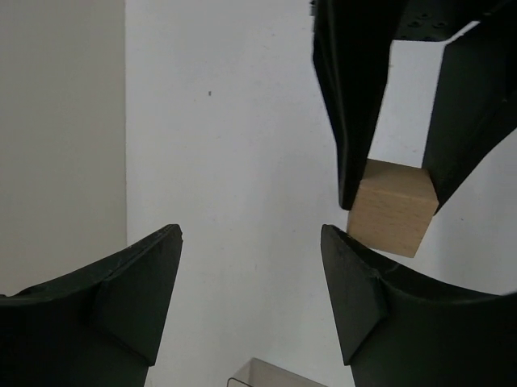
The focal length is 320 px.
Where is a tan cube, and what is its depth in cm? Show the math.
Pixel: (396, 205)
Opposite edges: (357, 195), (430, 220)
Apparent span = √((430 − 357)² + (220 − 195)²) = 77 px
Physical span ≈ 3.1 cm
Depth = focal length × physical span ÷ apparent span = 320 × 3.1 ÷ 77 = 12.9 cm
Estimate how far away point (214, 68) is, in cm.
48.6
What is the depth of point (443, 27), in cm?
12.8
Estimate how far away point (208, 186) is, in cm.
49.6
